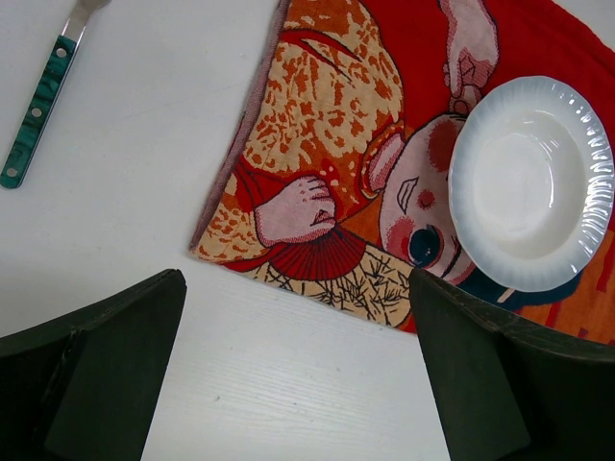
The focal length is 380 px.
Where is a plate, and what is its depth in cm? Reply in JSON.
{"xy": [530, 175], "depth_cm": 39.4}
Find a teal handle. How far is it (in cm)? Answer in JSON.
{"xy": [61, 60], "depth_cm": 26.7}
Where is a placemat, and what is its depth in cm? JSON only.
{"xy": [328, 206], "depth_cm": 33.4}
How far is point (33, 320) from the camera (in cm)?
27.8
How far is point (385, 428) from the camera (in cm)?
37.9
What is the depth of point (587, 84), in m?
0.416
